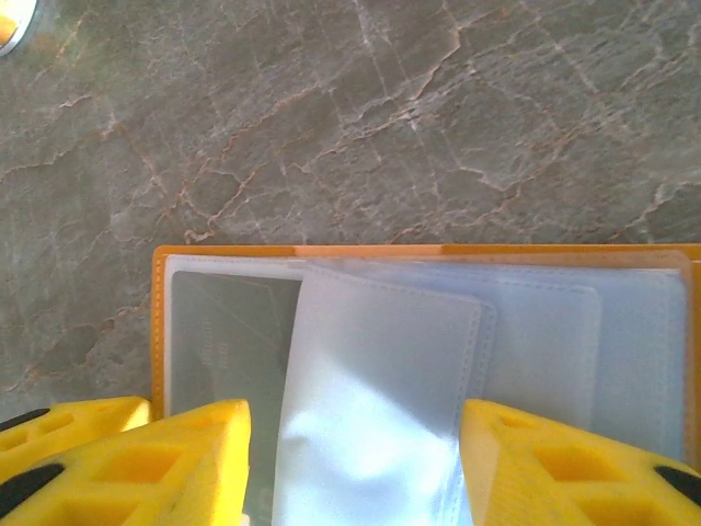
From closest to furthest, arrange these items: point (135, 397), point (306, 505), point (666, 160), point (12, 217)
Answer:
point (666, 160)
point (306, 505)
point (135, 397)
point (12, 217)

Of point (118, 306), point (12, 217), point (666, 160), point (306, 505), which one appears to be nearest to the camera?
point (666, 160)

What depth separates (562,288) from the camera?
0.084 meters

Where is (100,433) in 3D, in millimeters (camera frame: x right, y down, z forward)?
(-83, 57, 139)

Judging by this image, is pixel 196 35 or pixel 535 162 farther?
pixel 196 35

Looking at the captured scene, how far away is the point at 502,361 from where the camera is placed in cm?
8.9

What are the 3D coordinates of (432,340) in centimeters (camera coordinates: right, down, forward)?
(1.7, 1.8, 9.4)

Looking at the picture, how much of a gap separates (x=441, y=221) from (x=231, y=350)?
0.070 m

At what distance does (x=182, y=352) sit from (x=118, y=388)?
58 mm

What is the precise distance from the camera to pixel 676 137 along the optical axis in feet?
0.273

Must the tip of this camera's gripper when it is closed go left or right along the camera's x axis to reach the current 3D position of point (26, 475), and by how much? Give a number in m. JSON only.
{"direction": "left", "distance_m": 0.048}

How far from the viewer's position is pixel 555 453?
0.071m

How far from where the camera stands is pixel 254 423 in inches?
4.73

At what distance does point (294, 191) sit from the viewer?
128mm

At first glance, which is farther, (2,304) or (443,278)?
(2,304)

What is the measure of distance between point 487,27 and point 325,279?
7.1cm

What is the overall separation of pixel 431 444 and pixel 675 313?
0.182ft

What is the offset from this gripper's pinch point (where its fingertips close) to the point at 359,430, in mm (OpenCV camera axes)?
(1, 5, 6)

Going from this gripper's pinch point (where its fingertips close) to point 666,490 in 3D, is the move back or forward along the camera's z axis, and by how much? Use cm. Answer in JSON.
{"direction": "back", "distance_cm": 3.5}

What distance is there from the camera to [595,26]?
3.55 inches

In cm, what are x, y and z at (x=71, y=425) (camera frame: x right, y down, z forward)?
(-9.1, 5.4, 13.7)

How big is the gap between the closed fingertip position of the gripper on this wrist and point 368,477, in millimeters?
17

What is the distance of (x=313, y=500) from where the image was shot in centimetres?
10.4

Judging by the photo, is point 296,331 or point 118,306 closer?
point 296,331

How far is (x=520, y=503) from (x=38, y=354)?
218 mm

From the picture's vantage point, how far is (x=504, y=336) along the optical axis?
8.9cm

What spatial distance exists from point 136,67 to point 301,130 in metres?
0.087
